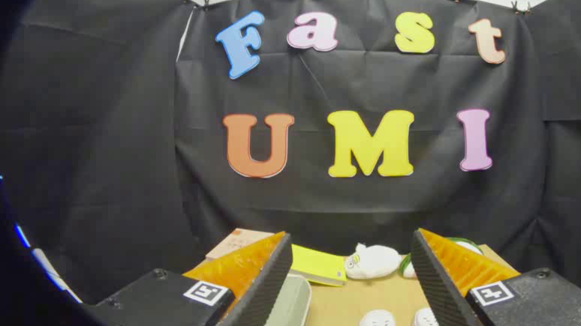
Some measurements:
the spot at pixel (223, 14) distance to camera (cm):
101.4
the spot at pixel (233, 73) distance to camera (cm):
102.0
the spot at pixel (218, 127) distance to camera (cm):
105.5
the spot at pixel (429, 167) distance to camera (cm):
81.2
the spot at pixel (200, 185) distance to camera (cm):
108.7
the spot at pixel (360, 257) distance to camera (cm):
69.8
